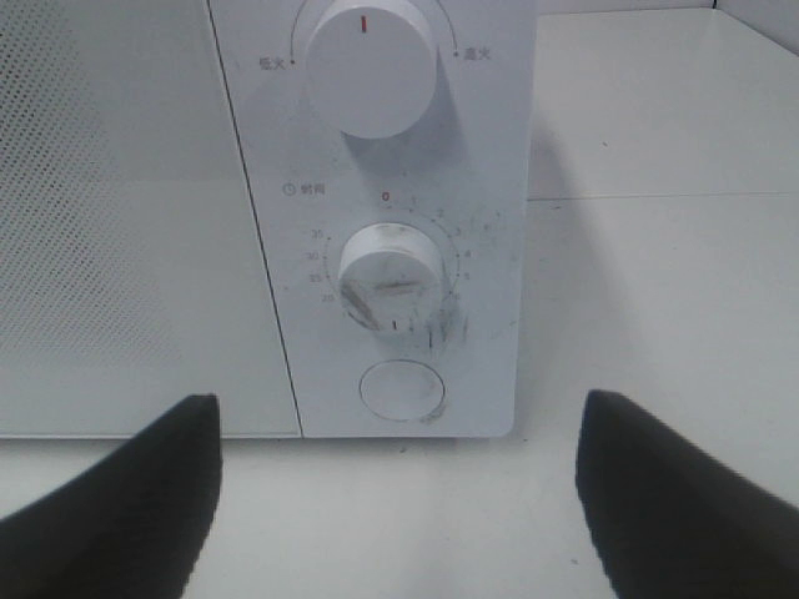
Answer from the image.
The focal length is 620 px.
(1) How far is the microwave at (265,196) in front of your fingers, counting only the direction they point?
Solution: 10.6 centimetres
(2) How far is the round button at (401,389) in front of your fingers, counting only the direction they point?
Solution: 12.3 centimetres
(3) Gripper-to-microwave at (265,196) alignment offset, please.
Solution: left by 4.3 centimetres; up by 2.2 centimetres
